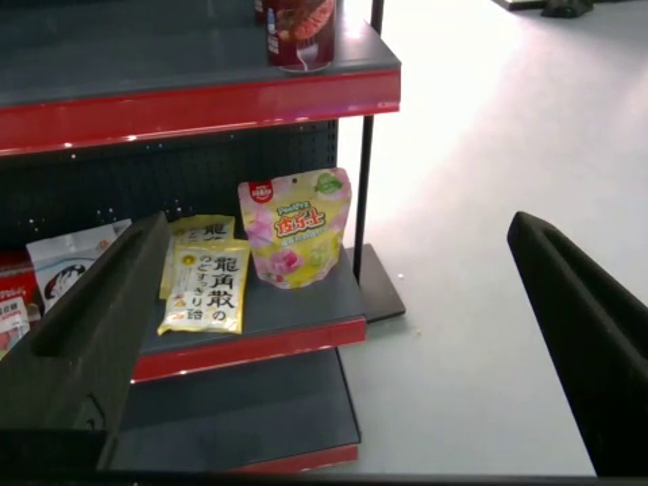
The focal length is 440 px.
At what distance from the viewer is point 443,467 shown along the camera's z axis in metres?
1.176

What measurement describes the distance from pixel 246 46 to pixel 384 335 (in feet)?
3.828

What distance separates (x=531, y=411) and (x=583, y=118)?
1799 millimetres

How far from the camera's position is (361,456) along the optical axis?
121.2cm

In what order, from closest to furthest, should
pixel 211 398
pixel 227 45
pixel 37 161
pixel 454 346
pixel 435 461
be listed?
pixel 227 45
pixel 37 161
pixel 211 398
pixel 435 461
pixel 454 346

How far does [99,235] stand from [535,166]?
1990mm

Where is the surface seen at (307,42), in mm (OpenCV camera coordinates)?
(-16, -182, 407)

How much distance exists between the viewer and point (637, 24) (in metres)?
3.314

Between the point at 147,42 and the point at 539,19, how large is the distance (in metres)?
3.613

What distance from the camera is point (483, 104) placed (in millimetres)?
2516

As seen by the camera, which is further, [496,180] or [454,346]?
[496,180]

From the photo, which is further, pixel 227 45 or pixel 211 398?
pixel 211 398

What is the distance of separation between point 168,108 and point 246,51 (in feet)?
0.365

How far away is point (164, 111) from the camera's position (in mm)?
405

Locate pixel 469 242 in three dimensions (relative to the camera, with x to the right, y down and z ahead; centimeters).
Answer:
(56.8, -0.3, 180.4)

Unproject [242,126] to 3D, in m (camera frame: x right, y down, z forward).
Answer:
(-0.079, -0.112, 0.426)

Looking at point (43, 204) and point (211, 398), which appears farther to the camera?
point (211, 398)

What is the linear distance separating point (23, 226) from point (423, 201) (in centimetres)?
152.5

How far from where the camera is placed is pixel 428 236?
71.80 inches

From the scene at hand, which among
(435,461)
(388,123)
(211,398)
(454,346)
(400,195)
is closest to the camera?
(211,398)

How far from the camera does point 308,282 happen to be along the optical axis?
31.80 inches

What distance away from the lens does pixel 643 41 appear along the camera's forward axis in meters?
3.124

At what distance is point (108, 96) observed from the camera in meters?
0.391
